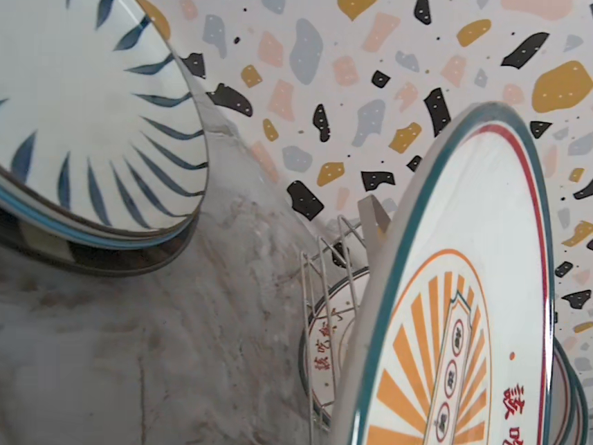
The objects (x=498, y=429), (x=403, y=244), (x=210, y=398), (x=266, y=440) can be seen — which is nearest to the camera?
(x=403, y=244)

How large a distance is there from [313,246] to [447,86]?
0.23 m

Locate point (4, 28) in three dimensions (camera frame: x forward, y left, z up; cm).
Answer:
(25.9, 15.0, 9.2)

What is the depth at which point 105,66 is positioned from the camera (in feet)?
1.04

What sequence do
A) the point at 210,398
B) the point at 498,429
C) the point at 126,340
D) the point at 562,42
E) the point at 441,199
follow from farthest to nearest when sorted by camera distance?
the point at 562,42 > the point at 210,398 > the point at 126,340 > the point at 498,429 > the point at 441,199

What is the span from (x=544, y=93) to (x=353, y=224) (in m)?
0.27

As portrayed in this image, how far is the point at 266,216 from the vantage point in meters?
0.50

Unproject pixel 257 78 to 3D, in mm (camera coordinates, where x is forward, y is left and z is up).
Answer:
(543, 42, 147)

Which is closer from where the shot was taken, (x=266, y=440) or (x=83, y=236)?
(x=83, y=236)

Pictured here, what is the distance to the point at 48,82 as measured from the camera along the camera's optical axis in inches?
10.58

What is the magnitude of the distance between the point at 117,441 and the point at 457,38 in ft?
1.58

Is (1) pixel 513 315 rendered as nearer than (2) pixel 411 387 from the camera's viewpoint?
No

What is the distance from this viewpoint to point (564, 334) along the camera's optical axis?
74.8 cm

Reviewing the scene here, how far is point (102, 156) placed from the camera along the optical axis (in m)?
0.28

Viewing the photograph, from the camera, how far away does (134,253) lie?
267 millimetres

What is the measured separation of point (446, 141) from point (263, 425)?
0.28 m

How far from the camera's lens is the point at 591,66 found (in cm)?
52.2

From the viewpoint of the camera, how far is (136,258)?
26.6 centimetres

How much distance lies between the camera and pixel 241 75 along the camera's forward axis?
542 millimetres

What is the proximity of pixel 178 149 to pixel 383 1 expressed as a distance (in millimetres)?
282

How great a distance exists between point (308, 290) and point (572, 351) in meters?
0.55

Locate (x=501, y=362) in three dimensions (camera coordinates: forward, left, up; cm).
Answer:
(20.3, -9.4, -6.0)

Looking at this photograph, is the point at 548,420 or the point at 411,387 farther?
the point at 548,420
